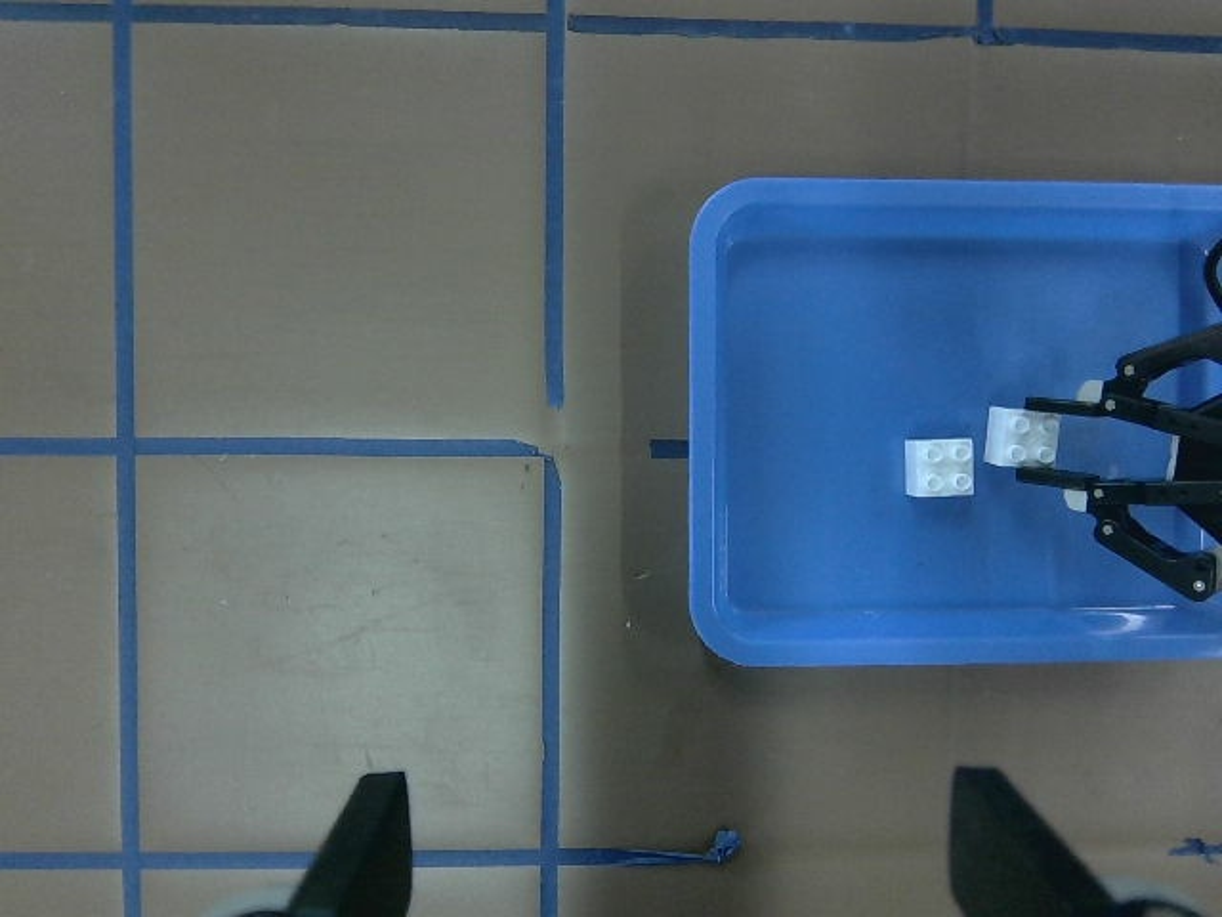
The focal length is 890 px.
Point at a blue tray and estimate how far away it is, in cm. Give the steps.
Location: (867, 314)
Edges: (955, 182), (955, 661)
Apparent size = 661 - 182 = 479 px
True size ~ 25.7 cm
Depth = focal length * true size / apparent size = 890 * 25.7 / 479 = 47.8 cm
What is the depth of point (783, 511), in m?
0.52
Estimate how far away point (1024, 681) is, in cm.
52.5
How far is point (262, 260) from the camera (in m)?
0.48
